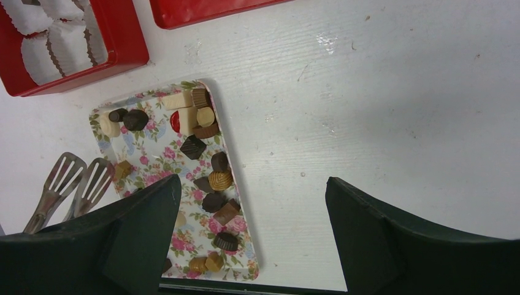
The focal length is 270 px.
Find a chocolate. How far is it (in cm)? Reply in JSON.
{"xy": [194, 147], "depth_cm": 35.0}
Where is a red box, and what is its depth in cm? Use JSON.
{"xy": [114, 11], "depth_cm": 30.2}
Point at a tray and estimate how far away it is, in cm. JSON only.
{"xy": [148, 147], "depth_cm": 39.2}
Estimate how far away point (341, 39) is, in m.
0.276
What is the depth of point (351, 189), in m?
0.118
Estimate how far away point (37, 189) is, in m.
0.515
